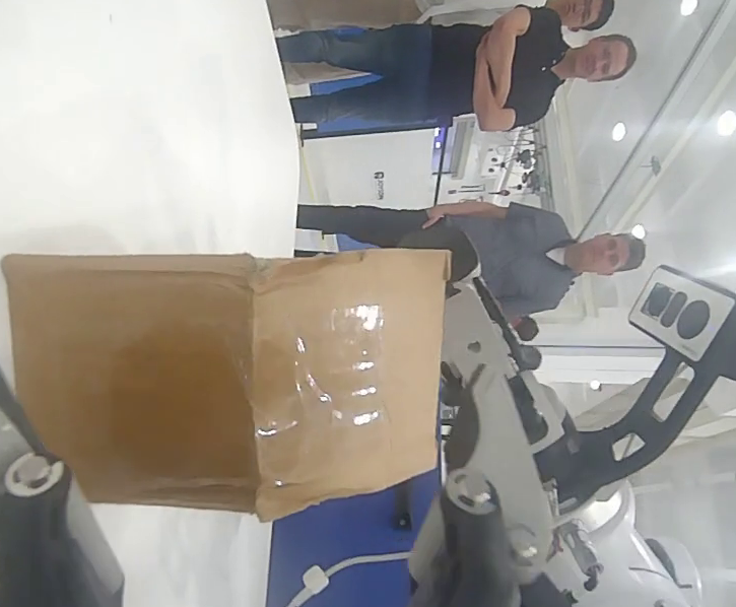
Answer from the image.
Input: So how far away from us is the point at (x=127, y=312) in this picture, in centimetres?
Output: It's 12.5 cm away.
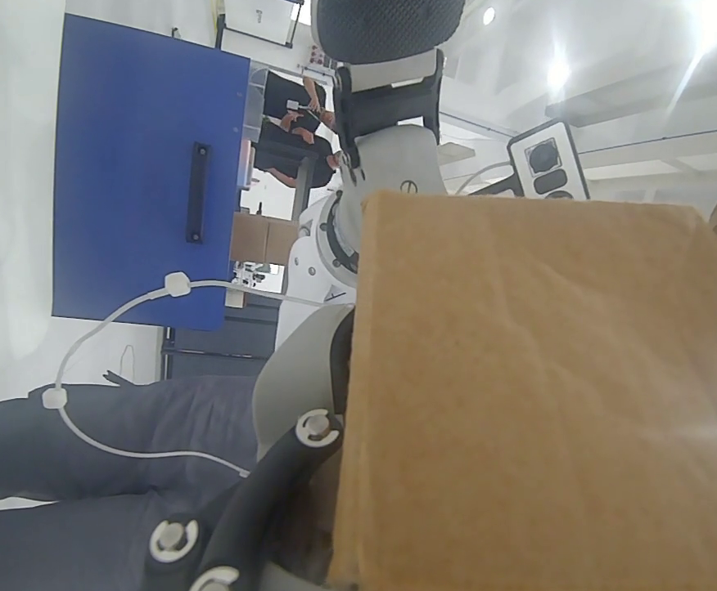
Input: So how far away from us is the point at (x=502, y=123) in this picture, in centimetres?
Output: It's 636.1 cm away.
